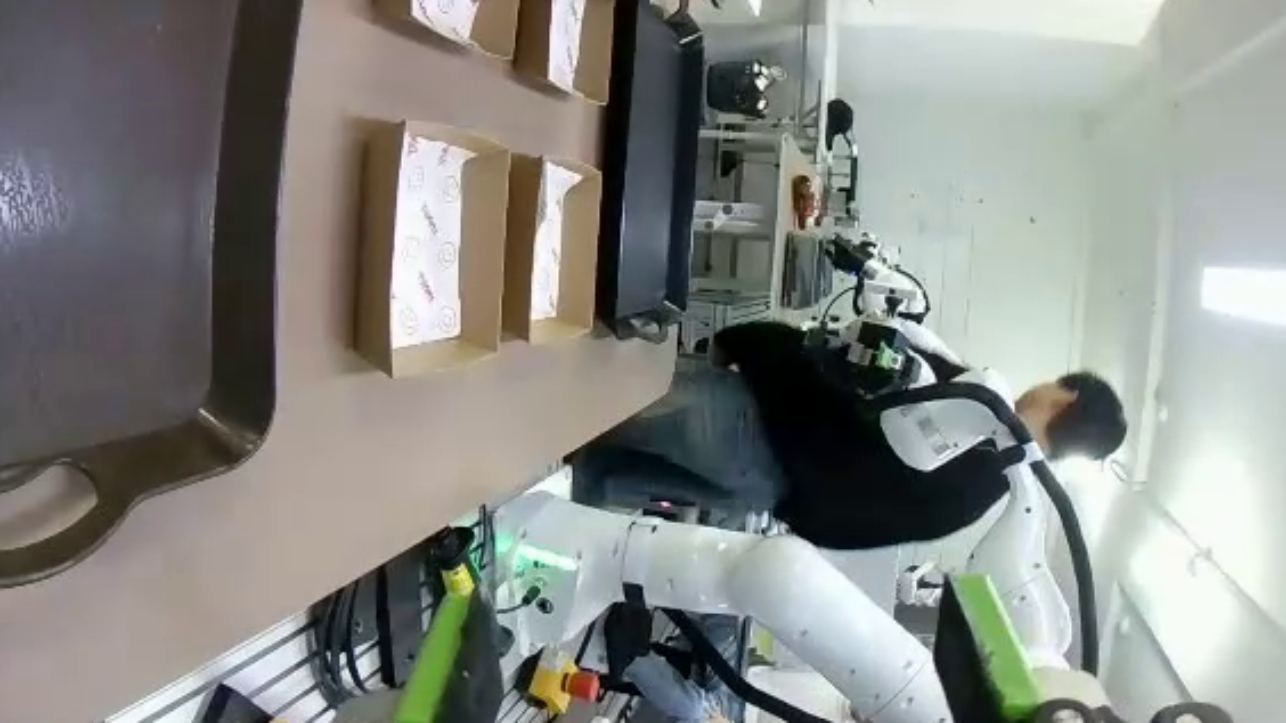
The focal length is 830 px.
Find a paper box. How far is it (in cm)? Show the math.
Position in the image: (418, 249)
Opposite edges: (426, 370), (439, 126)
Span in the image = sqrt((439 - 426)^2 + (370 - 126)^2) = 244 px
Physical span ≈ 15.5 cm
Depth = focal length * physical span / span in the image = 830 * 15.5 / 244 = 52.7 cm
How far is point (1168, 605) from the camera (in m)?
3.35
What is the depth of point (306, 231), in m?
0.39
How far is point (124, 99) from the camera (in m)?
0.26
